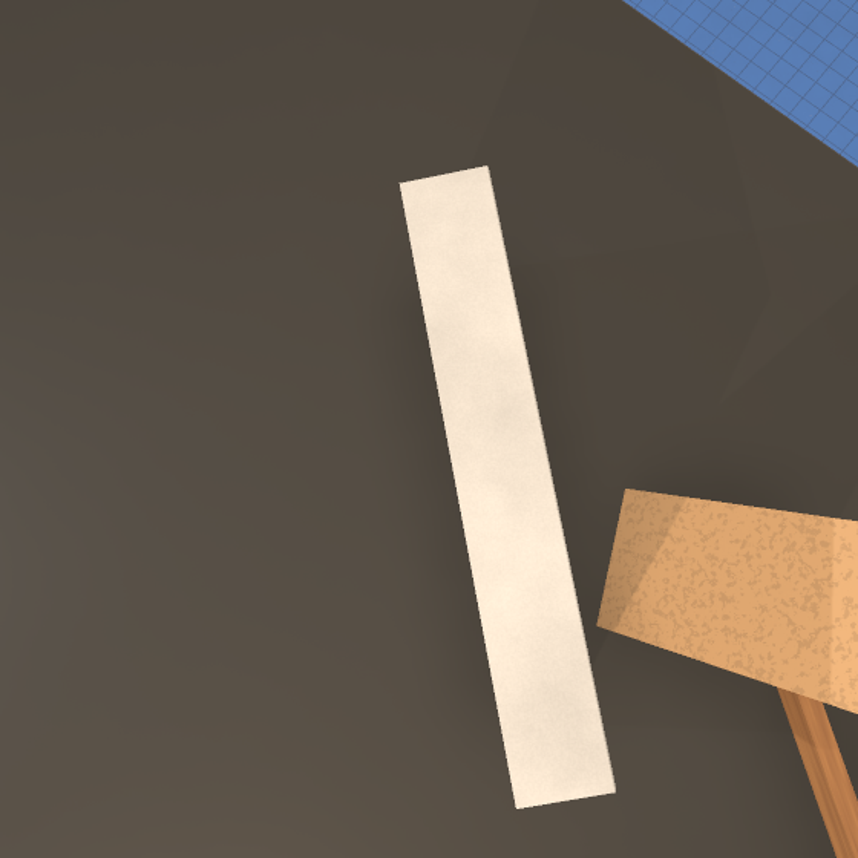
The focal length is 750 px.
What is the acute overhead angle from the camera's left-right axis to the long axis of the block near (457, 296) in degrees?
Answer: 80
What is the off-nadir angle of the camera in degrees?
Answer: 8
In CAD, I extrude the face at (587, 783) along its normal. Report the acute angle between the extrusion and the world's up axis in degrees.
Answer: 0
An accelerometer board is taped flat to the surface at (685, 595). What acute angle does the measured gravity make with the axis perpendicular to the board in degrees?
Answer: 49
